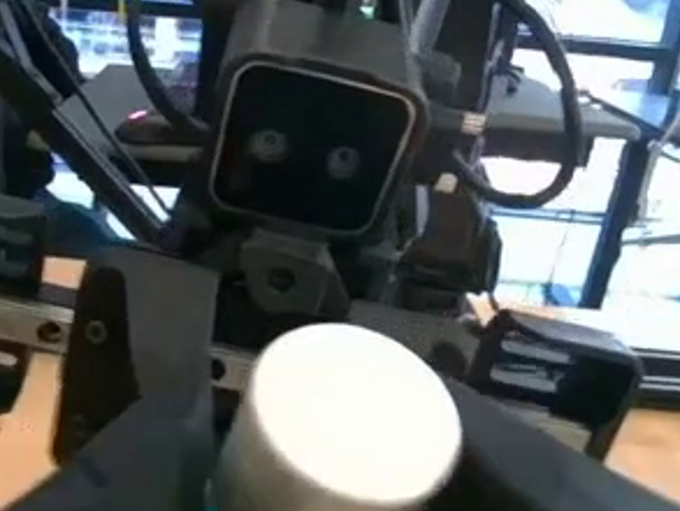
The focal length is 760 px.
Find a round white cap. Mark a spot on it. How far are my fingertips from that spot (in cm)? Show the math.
Where the fingertips would meet: pixel (307, 384), depth ≈ 10.9 cm
Round white cap: pixel (349, 428), depth ≈ 8.0 cm
Ahead = object depth − fingertip depth = 8.0 − 10.9 = -2.9 cm
Right of the fingertips ≈ 0.2 cm
Down from the fingertips ≈ 0.0 cm
Straight-line distance = √(ahead² + right² + down²) = √((-2.9)² + 0.2² + 0.0²) = 2.9 cm
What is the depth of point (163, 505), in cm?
6.7
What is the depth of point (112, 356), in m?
0.170
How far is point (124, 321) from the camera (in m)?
0.167
